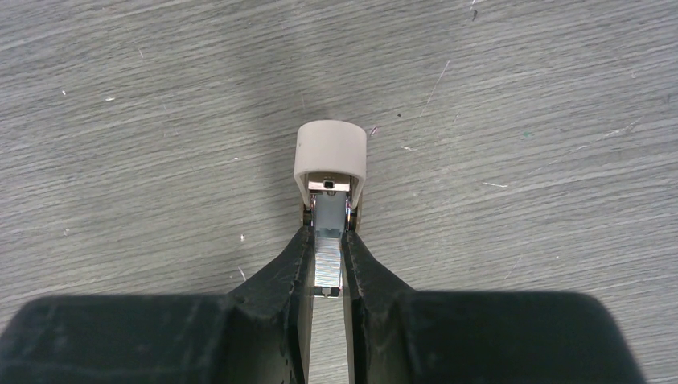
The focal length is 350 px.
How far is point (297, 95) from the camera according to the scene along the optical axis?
0.161m

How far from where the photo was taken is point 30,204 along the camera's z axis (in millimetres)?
176

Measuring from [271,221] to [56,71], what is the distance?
12.1 cm

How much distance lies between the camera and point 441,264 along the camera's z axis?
184mm

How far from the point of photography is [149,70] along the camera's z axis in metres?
0.159

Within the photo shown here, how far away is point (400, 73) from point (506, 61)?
0.048m

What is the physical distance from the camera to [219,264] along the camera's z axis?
0.185m

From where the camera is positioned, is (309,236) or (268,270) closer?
(268,270)

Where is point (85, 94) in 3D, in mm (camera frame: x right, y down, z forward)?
(-119, -46, 162)

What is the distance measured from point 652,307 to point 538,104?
0.442 feet

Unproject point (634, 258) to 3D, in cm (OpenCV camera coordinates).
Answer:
(15.7, 3.5, 18.3)

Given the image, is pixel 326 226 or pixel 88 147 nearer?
pixel 326 226

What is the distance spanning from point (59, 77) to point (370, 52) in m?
0.145

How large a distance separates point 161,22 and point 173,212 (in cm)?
8.9

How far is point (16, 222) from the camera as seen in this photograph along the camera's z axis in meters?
0.179

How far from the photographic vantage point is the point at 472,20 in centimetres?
15.3

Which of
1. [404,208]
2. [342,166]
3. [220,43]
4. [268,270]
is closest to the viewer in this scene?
[268,270]

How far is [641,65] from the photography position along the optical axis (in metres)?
0.158

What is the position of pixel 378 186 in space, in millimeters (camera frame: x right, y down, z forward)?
(20, -3, 173)

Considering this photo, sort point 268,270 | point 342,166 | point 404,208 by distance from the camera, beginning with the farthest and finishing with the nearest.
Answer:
point 404,208 > point 342,166 > point 268,270

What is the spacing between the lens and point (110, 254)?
18.3cm

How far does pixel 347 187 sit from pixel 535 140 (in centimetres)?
9.8

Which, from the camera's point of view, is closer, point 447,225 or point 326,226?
point 326,226
